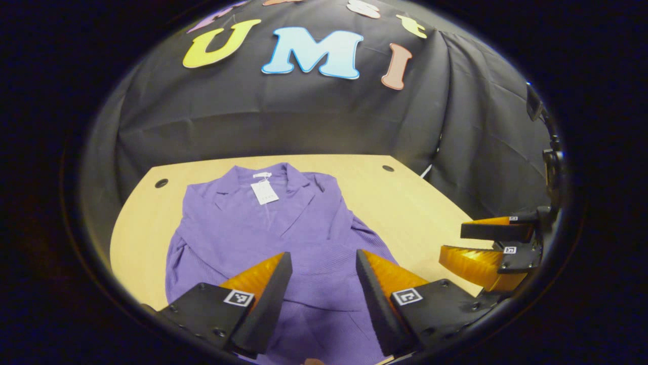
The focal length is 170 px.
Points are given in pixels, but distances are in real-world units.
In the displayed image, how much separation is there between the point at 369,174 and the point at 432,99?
64.7cm

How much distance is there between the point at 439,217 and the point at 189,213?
2.197 feet

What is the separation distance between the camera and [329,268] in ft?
0.730

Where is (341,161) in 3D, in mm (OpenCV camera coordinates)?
(76, -117, 670)

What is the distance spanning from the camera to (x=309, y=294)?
178mm

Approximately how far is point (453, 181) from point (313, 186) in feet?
2.350

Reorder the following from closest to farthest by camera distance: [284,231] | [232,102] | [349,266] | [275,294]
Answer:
[275,294]
[349,266]
[284,231]
[232,102]

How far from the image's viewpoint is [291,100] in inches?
21.39

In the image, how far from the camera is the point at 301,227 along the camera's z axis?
30.9cm

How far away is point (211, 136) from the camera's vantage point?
0.519 metres

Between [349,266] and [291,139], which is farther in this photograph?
[291,139]

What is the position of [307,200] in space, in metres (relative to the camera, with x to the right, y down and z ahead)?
(-0.041, 0.041, 0.395)

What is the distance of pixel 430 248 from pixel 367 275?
12.28 inches

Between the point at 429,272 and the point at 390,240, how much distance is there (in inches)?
5.07

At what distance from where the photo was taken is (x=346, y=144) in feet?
2.375

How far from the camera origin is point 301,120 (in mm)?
604

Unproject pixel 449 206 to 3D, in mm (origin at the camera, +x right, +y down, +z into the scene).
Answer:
(471, 85, 467)

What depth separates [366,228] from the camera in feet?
1.062

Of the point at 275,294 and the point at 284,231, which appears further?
the point at 284,231

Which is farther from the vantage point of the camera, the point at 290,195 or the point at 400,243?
the point at 290,195

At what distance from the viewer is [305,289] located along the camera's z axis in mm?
183

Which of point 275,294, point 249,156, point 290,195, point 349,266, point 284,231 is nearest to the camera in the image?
point 275,294

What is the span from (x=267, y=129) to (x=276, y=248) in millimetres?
529
